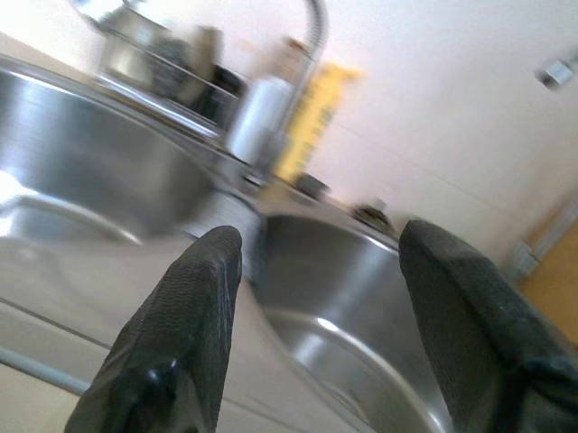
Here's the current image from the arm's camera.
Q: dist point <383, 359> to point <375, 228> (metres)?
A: 0.195 m
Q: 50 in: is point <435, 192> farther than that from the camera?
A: no
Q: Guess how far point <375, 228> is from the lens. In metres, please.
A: 0.571 m
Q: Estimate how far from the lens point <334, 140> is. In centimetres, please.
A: 58.9 cm
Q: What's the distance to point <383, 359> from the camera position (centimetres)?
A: 54.0 cm
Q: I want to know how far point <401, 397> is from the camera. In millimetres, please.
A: 506 mm
